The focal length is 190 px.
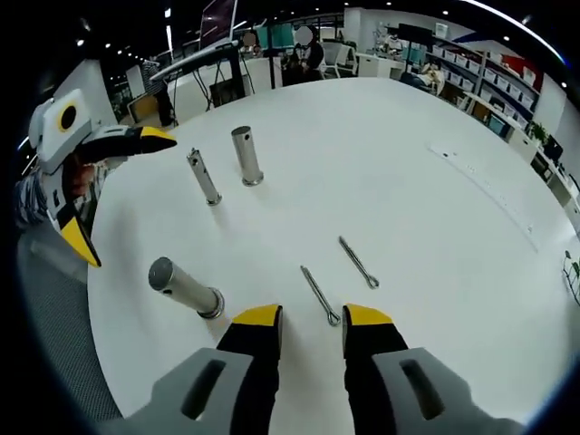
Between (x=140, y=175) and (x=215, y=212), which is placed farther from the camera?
(x=140, y=175)

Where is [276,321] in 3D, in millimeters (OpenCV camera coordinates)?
(-13, 54, 94)

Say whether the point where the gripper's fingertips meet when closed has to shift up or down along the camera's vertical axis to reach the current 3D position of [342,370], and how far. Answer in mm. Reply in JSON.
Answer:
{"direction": "down", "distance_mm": 40}

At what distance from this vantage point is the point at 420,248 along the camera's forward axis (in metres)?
0.153

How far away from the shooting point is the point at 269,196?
19.7cm

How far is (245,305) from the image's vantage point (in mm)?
131

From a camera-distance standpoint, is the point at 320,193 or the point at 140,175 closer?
the point at 320,193

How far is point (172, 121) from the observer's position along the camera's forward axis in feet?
7.765

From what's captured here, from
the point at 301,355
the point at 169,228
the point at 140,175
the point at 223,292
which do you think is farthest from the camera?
the point at 140,175

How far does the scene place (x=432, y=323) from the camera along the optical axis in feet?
0.365

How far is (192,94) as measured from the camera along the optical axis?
4.180ft

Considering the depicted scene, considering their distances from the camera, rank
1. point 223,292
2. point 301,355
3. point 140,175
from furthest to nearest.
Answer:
point 140,175 > point 223,292 > point 301,355

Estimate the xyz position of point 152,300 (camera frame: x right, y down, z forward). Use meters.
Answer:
(-0.139, 0.074, 0.128)

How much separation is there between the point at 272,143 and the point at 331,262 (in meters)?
0.196

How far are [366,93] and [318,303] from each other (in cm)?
55.3

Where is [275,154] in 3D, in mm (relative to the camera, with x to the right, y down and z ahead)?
(-36, -90, 244)

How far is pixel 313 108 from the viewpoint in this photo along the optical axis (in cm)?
34.9

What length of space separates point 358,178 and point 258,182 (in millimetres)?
113

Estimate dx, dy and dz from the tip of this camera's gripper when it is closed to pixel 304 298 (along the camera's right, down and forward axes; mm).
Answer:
(-2, -5, 9)

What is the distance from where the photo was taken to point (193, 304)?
0.326ft

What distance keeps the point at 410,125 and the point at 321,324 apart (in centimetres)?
39.3

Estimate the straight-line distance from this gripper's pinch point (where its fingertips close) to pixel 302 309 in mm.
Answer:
6

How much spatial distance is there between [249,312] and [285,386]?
0.063 meters

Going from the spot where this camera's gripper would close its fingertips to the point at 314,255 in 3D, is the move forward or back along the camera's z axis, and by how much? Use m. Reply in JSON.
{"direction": "forward", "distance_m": 0.030}

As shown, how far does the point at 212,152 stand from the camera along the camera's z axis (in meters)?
0.261

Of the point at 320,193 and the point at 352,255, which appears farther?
the point at 320,193

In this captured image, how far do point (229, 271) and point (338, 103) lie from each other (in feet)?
1.327
